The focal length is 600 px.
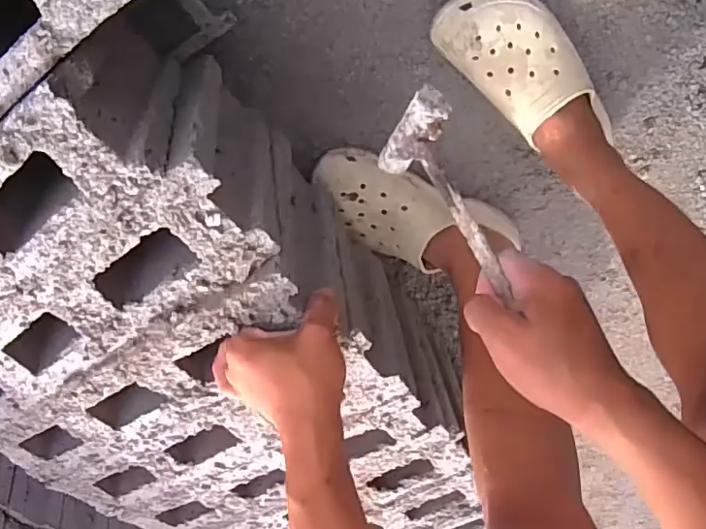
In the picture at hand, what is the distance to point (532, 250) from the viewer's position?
76.8 centimetres

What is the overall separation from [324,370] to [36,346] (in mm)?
261

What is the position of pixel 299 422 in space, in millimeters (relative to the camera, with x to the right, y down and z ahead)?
(-35, 101, 372)

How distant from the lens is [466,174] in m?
0.689

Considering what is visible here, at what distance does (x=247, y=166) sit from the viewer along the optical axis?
44.4 centimetres

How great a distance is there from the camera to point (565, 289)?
33.0 centimetres

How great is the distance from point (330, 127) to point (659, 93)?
0.389 meters

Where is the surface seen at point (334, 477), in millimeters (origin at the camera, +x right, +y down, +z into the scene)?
(-12, 138, 369)

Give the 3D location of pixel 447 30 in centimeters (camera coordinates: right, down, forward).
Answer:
(8.6, -22.2, 52.3)

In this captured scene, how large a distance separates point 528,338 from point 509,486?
0.188 meters

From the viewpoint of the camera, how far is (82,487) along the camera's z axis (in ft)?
1.871

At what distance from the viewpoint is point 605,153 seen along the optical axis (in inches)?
21.83

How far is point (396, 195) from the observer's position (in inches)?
25.03

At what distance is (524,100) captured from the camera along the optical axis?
1.813ft

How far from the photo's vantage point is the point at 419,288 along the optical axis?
0.767m
